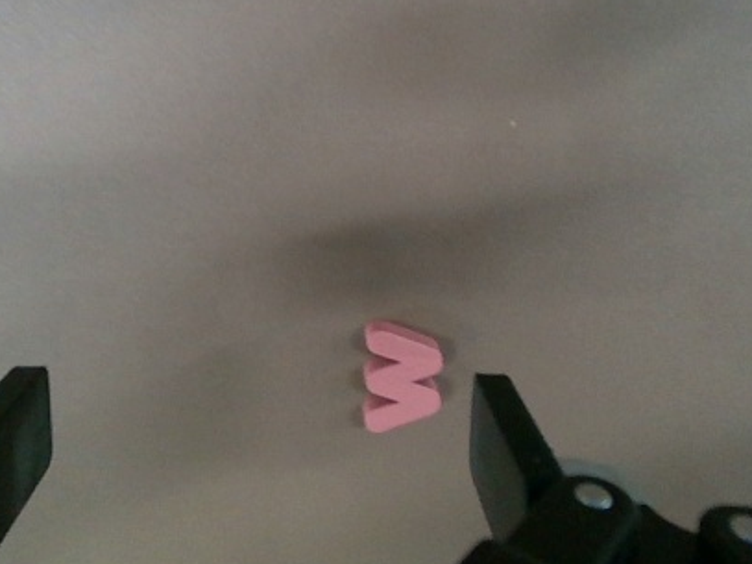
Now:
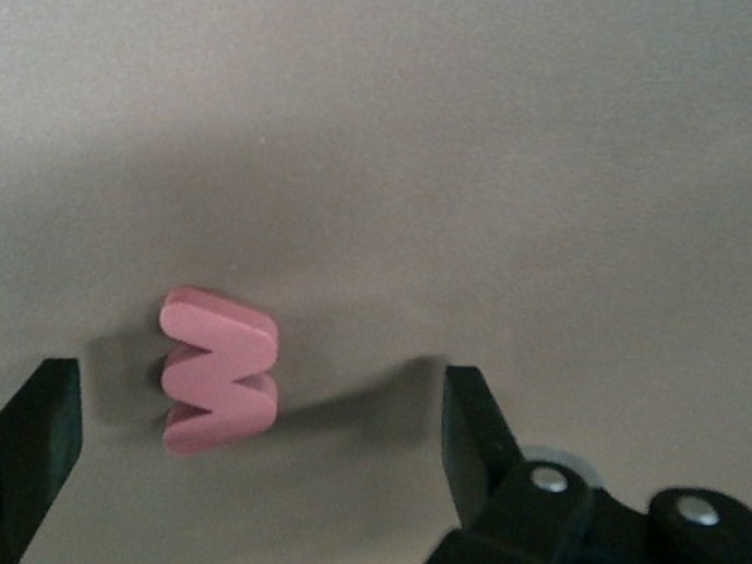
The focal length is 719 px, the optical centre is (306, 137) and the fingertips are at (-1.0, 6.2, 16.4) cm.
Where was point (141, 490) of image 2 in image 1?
[344, 456]
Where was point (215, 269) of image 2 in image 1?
[400, 308]
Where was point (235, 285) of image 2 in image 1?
[413, 318]
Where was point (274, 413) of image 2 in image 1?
[439, 403]
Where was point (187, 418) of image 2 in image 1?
[381, 406]
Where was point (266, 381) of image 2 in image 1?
[435, 382]
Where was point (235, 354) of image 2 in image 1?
[415, 364]
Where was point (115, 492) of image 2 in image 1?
[326, 457]
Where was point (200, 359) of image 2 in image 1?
[392, 367]
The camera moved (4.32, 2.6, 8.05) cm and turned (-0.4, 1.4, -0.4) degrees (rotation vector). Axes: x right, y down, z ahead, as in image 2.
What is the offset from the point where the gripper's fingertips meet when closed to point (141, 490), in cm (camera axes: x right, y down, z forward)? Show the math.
In image 1: (344, 456)
Lens distortion: small
Corrected for the turn = (344, 456) rotated by (0.4, -1.4, 0.4) degrees = (324, 450)
Disparity in x = 324 - 141 = 183 px
Pixels from centre = 324 - 306 = 18 px
Depth = (focal length · move right - pixels from centre · move ahead) / disparity = (719 · 4.32 - 18 · 8.05) / 183 = (3106.08 - 144.9) / 183 = 2961.18 / 183 = 16.2 cm
Right of the camera = (x - centre x) · depth / focal length = (141 - 306) · 16.2 / 719 = -3.7 cm
Down from the camera = (y - centre y) · depth / focal length = (490 - 137) · 16.2 / 719 = 8.0 cm
Offset = (right, down, depth) - fingertips = (-3.7, 8.0, 16.2) - (-1.0, 6.2, 16.4) = (-2.7, 1.8, -0.2) cm
Between the fingers? maybe
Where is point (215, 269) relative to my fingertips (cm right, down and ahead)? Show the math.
In image 1: (400, 308)
Lens distortion: small
Corrected for the turn = (400, 308) rotated by (0.4, -1.4, 0.4) degrees = (381, 303)
Disparity in x = 381 - 215 = 166 px
Pixels from centre = 381 - 306 = 75 px
Depth = (focal length · move right - pixels from centre · move ahead) / disparity = (719 · 4.32 - 75 · 8.05) / 166 = (3106.08 - 603.75) / 166 = 2502.33 / 166 = 15.1 cm
Right of the camera = (x - centre x) · depth / focal length = (215 - 306) · 15.1 / 719 = -1.9 cm
Down from the camera = (y - centre y) · depth / focal length = (269 - 137) · 15.1 / 719 = 2.8 cm
Offset = (right, down, depth) - fingertips = (-1.9, 2.8, 15.1) - (-1.0, 6.2, 16.4) = (-0.9, -3.4, -1.3) cm
Between the fingers? no
